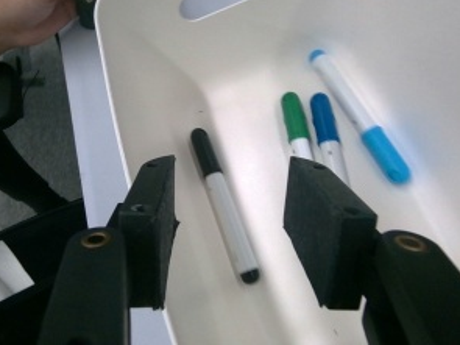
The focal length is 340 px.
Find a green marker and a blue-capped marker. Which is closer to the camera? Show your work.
Green marker: pixel (290, 102), depth ≈ 28.6 cm
Blue-capped marker: pixel (389, 161), depth ≈ 25.1 cm
Comparison: 25.1 < 28.6
Answer: blue-capped marker
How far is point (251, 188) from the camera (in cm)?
28.1
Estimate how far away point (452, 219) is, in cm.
23.3
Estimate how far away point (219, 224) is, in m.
0.266
